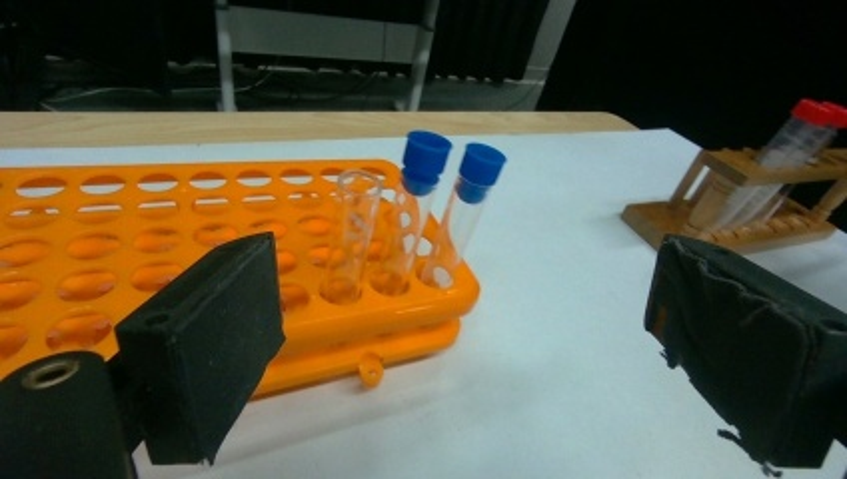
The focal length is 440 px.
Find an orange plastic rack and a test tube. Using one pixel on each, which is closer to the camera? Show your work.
Orange plastic rack: at (106, 226), depth ~ 18.4 cm
Test tube: at (484, 160), depth ~ 16.1 cm
Compare the depths: 16.1 < 18.4
Closer to the camera: test tube
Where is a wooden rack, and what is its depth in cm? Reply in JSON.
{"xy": [798, 224], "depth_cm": 42.3}
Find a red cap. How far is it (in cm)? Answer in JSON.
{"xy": [810, 110], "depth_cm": 29.2}
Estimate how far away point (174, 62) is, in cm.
183.8
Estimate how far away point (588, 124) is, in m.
0.619
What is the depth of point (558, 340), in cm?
25.5
